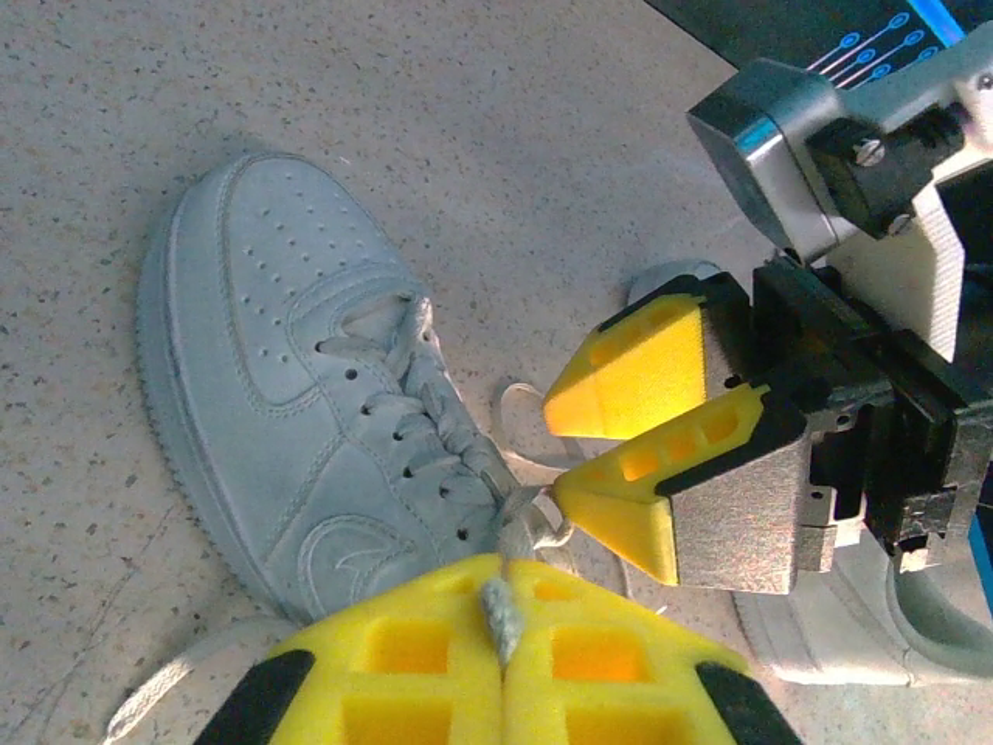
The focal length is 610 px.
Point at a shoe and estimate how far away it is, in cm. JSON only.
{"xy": [335, 469], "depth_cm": 19.1}
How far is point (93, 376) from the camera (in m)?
0.211
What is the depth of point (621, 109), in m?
0.473
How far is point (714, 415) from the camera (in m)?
0.158
